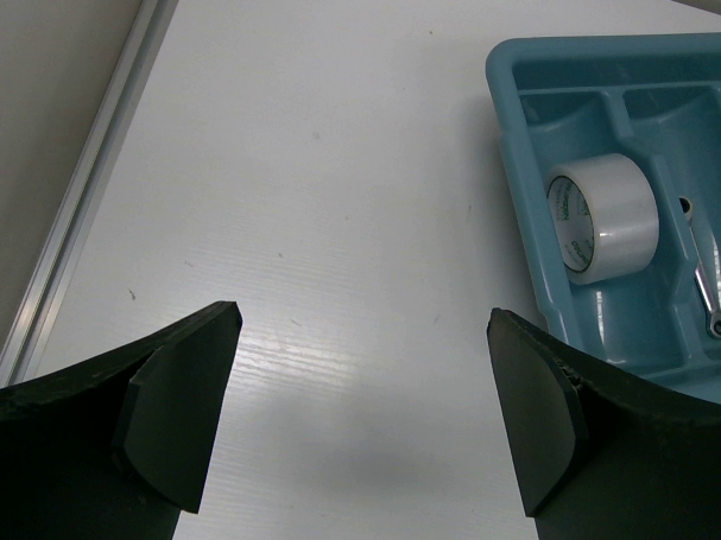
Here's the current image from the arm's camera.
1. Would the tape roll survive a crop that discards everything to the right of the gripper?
No
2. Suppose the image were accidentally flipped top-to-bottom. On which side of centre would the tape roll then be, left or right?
Right
